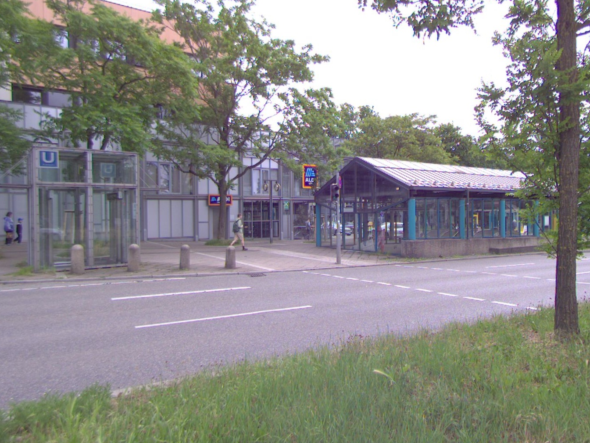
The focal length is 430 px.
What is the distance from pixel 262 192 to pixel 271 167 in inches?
82.3

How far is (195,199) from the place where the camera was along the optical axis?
1182 inches

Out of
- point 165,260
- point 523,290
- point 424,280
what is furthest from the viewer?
point 165,260

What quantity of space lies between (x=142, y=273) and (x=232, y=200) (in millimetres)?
19044

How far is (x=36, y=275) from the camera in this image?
477 inches

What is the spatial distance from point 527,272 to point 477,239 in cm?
949

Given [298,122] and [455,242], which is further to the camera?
[298,122]

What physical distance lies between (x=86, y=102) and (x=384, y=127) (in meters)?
22.3

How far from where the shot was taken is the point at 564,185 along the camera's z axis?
4.08 meters

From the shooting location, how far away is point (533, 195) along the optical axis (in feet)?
14.9

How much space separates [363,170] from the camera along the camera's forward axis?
2323 cm

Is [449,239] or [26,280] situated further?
[449,239]

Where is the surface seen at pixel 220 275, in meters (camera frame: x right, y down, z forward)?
(-2.11, 1.49, 12.58)

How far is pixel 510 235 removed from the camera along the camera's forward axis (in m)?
22.5

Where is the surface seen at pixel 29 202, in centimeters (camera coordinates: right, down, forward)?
(-760, -53, 1308)

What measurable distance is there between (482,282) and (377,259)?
6746mm

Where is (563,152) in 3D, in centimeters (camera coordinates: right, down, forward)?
(264, -66, 406)

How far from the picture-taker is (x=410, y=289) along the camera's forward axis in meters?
9.22

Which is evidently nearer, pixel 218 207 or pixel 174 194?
pixel 218 207

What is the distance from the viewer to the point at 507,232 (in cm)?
2270

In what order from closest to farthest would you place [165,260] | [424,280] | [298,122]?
[424,280] < [165,260] < [298,122]

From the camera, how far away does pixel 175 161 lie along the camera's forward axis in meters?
29.4

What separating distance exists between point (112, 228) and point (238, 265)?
4.43 meters
